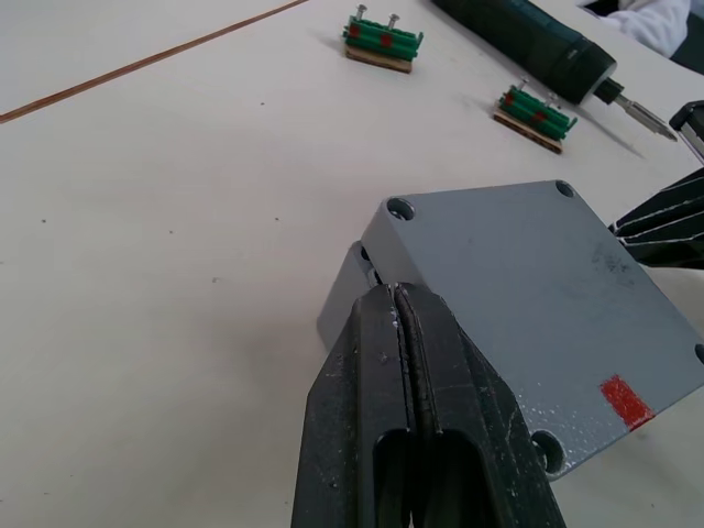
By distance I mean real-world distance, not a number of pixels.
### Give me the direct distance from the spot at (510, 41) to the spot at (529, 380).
Around 0.310 meters

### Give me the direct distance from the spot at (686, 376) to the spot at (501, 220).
Around 0.061 meters

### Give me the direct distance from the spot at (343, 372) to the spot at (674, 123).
Around 0.208 meters

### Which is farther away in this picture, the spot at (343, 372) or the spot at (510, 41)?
The spot at (510, 41)

